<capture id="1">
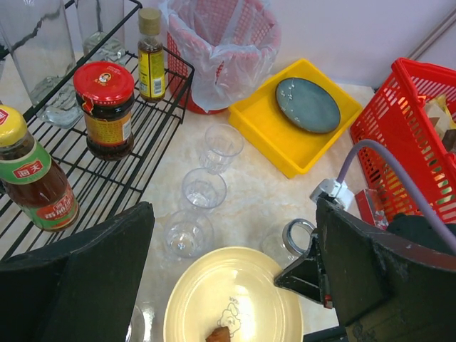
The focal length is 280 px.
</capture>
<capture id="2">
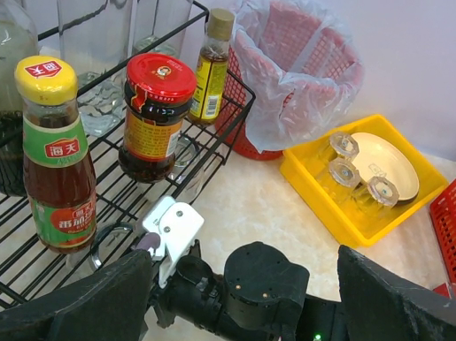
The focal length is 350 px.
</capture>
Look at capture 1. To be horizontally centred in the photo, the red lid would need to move right.
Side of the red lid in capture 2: left.
